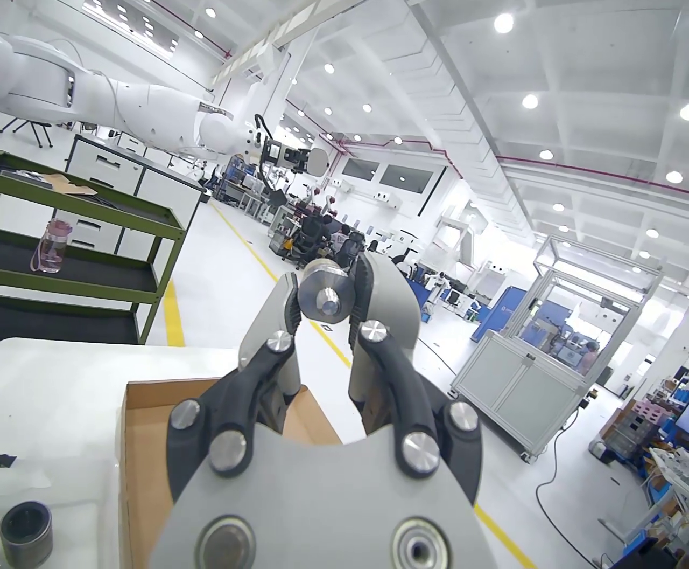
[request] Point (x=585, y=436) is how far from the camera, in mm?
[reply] Estimated at 2886 mm.
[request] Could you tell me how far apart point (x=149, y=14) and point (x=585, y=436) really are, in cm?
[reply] Close to 1034.6 cm.
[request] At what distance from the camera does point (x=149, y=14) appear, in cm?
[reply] Looks like 477.6 cm.
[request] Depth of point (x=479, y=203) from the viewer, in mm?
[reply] Approximately 5735 mm.
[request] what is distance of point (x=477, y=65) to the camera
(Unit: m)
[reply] That's 3.035 m.
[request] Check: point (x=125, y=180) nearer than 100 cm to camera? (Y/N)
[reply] N
